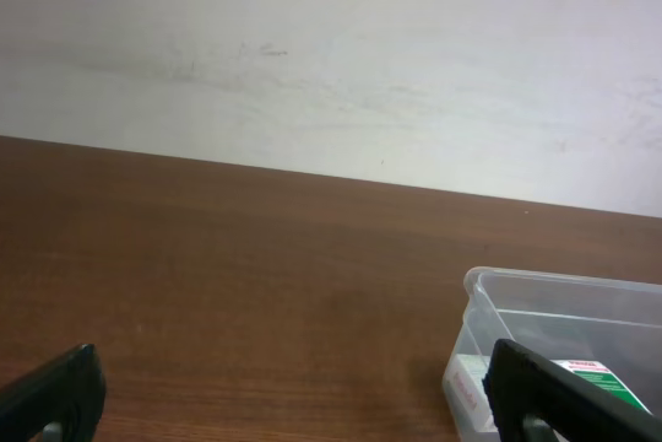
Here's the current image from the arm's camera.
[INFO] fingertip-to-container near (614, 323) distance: 319 millimetres
